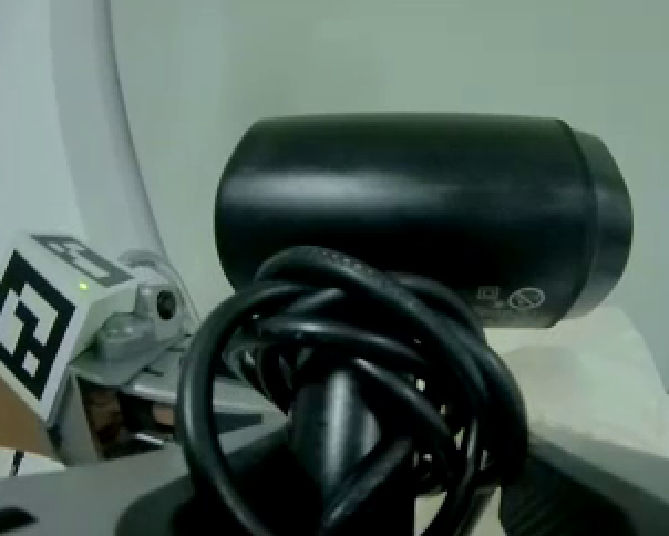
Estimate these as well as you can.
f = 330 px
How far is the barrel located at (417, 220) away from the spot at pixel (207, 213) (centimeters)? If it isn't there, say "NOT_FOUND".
66.3 cm.
